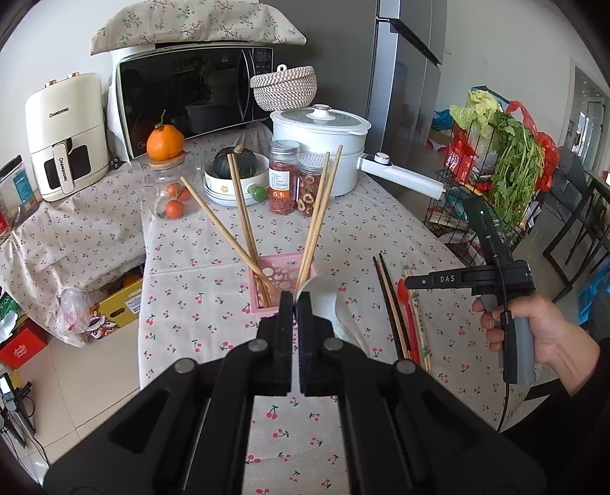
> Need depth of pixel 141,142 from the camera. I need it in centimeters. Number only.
42.9
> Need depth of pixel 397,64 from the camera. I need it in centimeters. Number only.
50.4
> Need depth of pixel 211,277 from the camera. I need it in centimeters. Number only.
35.9
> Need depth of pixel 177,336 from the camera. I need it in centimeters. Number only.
27.6
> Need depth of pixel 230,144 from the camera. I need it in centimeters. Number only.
67.2
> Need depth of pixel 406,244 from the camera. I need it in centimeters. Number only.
44.5
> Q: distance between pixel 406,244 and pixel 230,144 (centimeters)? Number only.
57.8
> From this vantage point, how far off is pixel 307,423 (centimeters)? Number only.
20.4
